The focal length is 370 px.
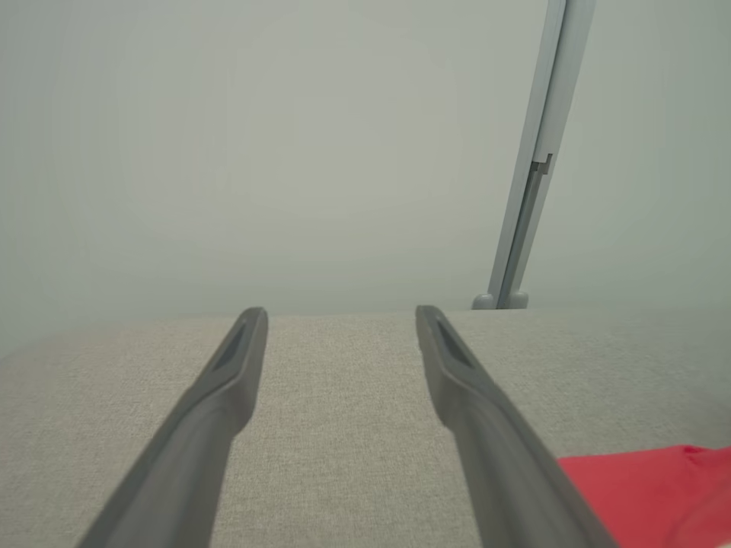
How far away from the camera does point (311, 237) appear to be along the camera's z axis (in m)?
0.628

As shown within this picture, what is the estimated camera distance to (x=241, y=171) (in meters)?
0.566

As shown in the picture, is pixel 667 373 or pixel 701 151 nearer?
pixel 667 373

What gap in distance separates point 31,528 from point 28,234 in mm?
539

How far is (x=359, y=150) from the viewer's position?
1.929 feet

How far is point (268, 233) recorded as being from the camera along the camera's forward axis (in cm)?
61.3

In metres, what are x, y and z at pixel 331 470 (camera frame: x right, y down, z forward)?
(-0.020, 0.119, 0.216)

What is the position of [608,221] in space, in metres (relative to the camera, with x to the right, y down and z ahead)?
(0.458, -0.098, 0.717)

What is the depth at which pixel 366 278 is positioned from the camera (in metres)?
0.679

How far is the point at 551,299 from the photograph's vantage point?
2.541 feet

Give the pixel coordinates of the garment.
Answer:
(707, 495)

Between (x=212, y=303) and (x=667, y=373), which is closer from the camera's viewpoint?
(x=667, y=373)

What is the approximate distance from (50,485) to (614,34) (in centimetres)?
84.6

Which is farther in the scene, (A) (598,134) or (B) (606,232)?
(B) (606,232)

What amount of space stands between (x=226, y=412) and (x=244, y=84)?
55.8 centimetres

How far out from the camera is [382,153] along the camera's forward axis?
59.6 cm

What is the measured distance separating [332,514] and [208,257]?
0.508 metres

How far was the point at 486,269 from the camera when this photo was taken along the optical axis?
0.719 metres
